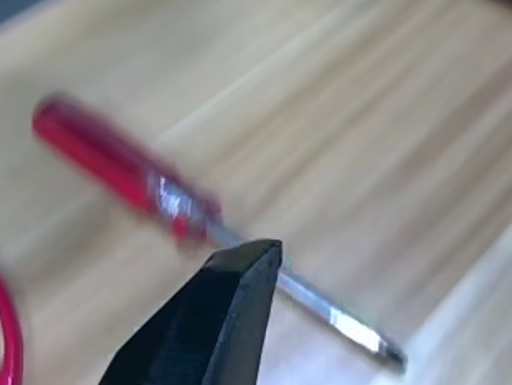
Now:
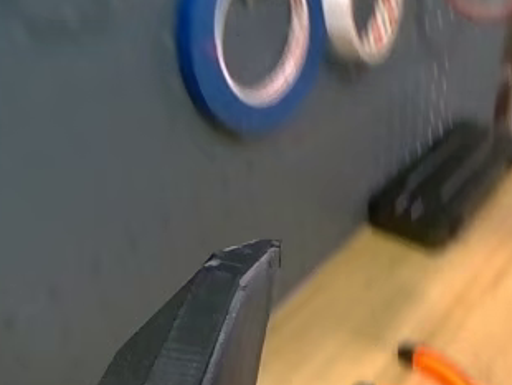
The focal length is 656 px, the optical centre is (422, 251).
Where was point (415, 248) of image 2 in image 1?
out of view
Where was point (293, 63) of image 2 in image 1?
out of view
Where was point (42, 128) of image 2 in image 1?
out of view
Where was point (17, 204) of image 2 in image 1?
out of view
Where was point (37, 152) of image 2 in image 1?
out of view
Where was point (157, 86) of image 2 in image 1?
out of view
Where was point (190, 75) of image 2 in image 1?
out of view
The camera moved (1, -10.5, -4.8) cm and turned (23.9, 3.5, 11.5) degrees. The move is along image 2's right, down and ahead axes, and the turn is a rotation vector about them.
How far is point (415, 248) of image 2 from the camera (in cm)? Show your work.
In image 1: out of view, so can't triangulate
Depth: about 57.1 cm
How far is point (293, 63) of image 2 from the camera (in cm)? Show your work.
In image 1: out of view, so can't triangulate
Depth: about 39.9 cm
